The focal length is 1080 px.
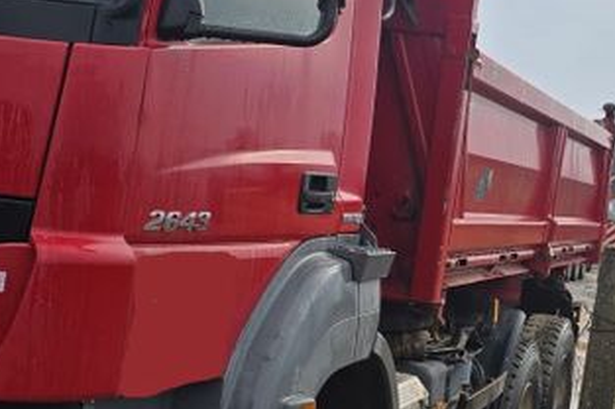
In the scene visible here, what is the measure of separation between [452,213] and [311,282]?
5.70 feet

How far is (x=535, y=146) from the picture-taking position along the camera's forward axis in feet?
21.2

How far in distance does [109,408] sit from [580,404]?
7.70 ft

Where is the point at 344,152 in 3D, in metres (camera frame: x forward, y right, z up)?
(3.39, 0.12, 0.16)

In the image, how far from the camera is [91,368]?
2183 mm

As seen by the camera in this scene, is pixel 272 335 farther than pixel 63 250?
Yes

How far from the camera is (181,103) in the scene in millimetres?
2409

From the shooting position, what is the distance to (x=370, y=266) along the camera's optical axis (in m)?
3.49

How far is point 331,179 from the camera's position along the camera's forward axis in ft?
10.7

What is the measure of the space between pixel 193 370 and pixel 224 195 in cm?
43

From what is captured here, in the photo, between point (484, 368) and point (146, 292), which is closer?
point (146, 292)

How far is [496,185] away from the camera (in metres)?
5.66

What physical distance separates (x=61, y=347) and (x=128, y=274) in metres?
0.21

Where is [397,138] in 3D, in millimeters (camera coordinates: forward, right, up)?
(4625, 381, 279)

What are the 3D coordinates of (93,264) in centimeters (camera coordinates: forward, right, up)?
(216, -43, -12)

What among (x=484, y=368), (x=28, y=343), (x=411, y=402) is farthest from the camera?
(x=484, y=368)

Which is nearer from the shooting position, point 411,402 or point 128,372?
point 128,372

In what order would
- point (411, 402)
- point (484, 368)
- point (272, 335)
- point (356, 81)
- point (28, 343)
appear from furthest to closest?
1. point (484, 368)
2. point (411, 402)
3. point (356, 81)
4. point (272, 335)
5. point (28, 343)

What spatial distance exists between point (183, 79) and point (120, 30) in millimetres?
219

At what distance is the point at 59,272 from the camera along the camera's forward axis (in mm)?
2115

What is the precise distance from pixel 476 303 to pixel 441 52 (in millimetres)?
2062

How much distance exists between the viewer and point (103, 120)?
217 cm

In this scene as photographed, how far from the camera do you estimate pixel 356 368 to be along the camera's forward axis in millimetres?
3680
